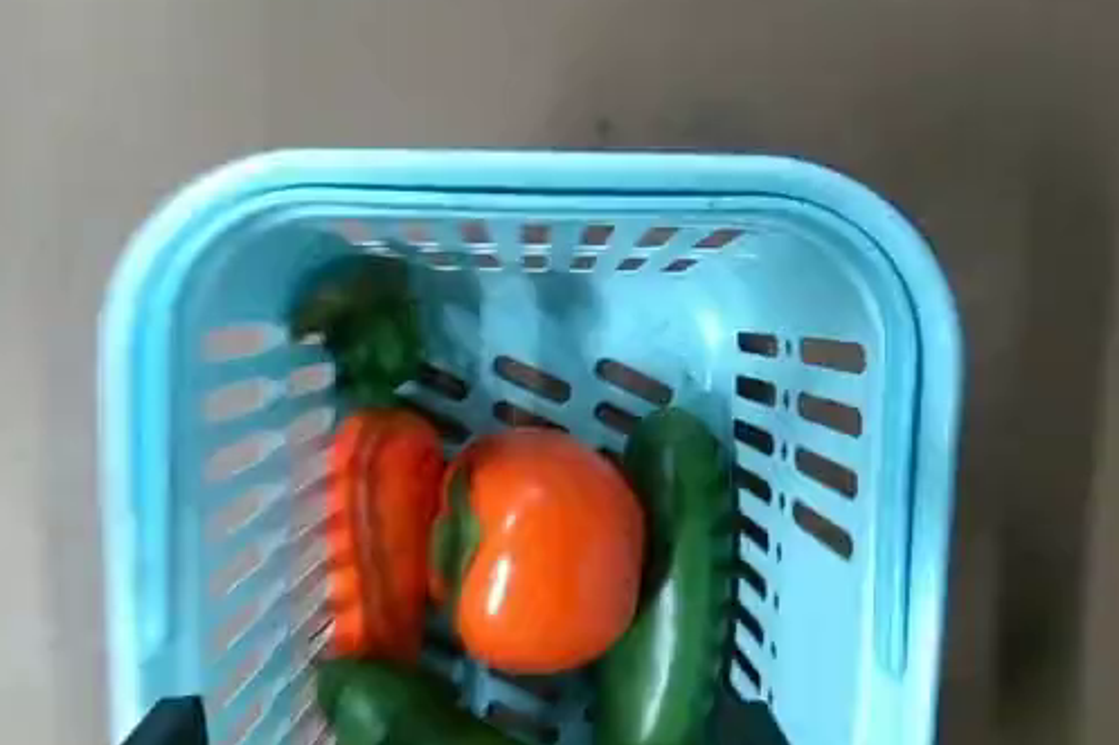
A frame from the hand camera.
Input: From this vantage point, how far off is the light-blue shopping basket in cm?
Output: Somewhere near 29.2 centimetres.
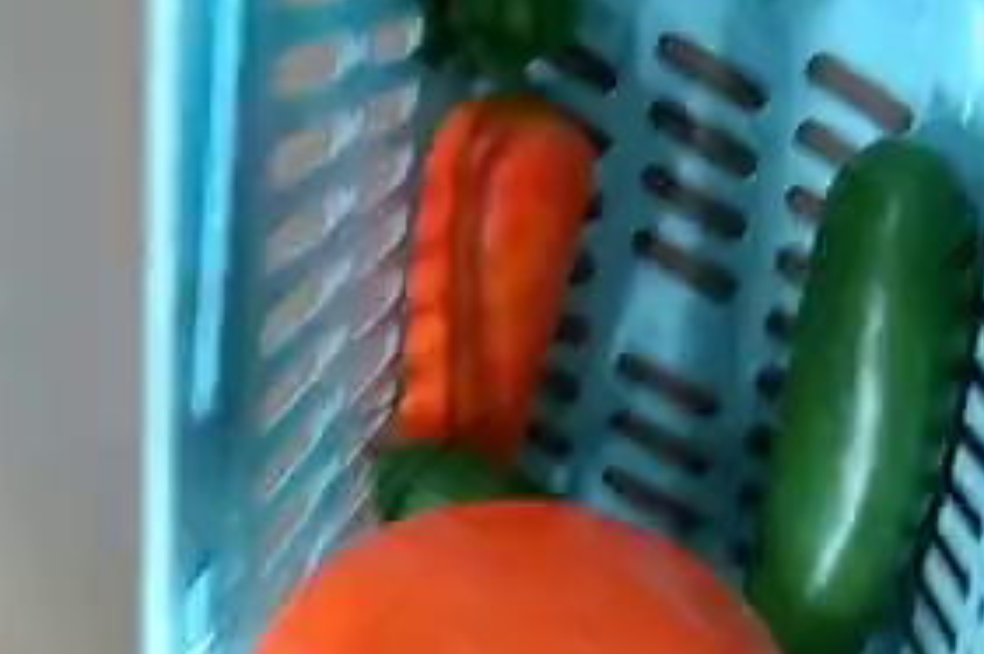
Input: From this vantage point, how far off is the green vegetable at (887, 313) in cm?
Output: Somewhere near 35.2 centimetres.
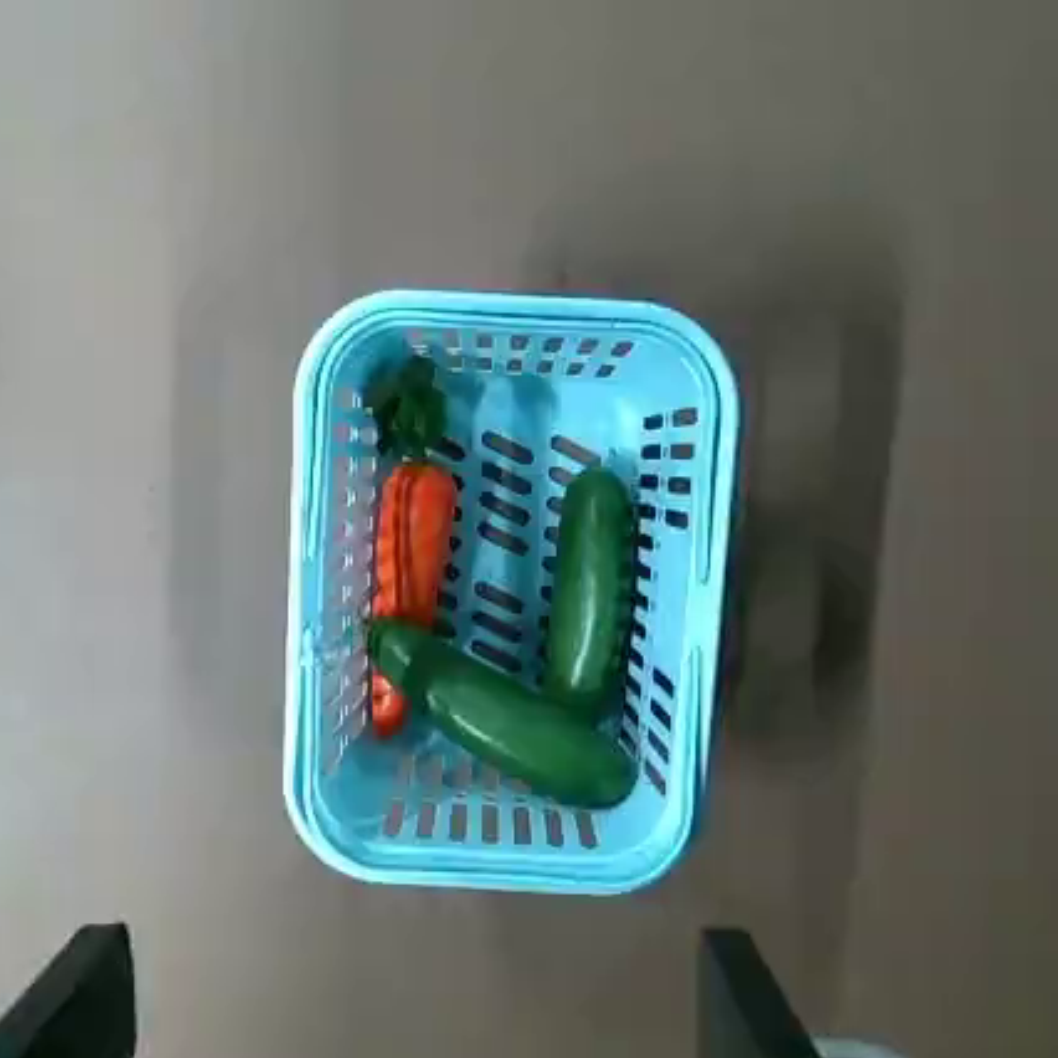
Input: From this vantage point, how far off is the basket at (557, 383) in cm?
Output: Somewhere near 56.8 centimetres.
